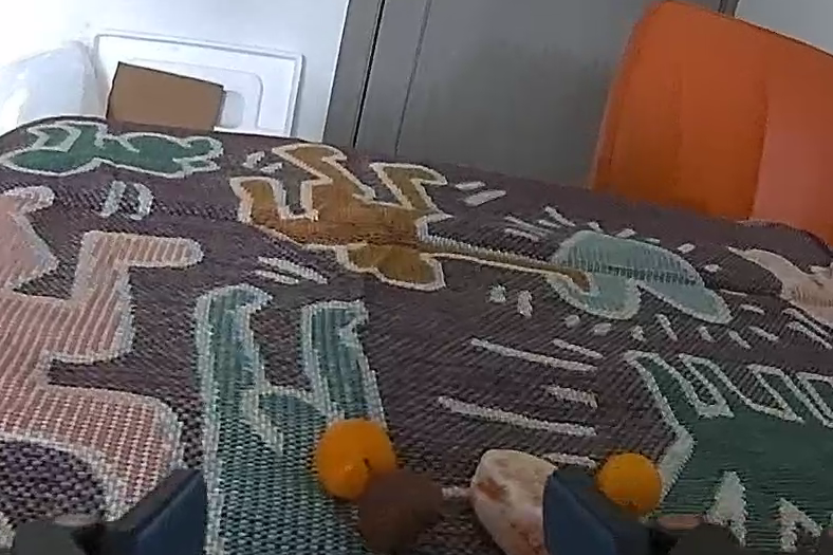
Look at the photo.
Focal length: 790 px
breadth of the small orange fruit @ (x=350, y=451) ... 2.6 centimetres
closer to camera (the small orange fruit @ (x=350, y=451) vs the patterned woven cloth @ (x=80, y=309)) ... the small orange fruit
